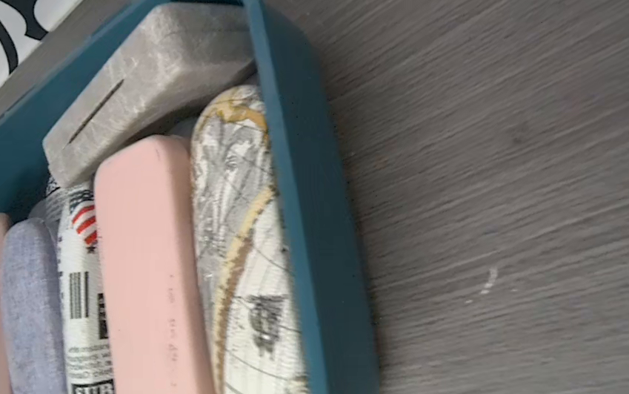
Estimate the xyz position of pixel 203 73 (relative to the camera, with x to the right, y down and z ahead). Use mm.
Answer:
(-53, -55, 235)

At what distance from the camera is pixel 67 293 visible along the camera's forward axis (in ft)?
0.92

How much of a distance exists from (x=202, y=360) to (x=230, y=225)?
0.06 m

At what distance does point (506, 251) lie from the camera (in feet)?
0.71

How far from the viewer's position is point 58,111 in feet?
1.12

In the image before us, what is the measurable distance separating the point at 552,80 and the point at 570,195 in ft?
0.15

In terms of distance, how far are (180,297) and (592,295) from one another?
0.575 feet

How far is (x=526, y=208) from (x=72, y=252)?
23.9cm

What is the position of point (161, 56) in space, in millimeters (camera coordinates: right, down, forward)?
(-71, -61, 229)

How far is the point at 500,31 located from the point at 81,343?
26.0cm

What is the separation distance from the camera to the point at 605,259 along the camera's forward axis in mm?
192

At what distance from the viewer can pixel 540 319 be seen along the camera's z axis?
20.5cm

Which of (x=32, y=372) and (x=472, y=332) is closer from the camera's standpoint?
(x=472, y=332)

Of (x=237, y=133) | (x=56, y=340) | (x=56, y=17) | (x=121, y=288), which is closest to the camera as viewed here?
(x=237, y=133)

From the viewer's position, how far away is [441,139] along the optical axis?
0.24 m

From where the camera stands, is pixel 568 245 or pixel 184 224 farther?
pixel 184 224

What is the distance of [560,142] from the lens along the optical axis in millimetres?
205

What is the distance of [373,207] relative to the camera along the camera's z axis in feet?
0.84

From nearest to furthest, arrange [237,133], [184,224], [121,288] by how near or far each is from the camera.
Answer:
[237,133] → [184,224] → [121,288]

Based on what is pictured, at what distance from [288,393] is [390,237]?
3.53 inches

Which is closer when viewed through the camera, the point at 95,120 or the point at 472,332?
the point at 472,332

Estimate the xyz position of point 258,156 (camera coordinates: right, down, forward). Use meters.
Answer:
(-0.024, -0.016, 0.208)

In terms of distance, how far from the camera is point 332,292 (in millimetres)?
203
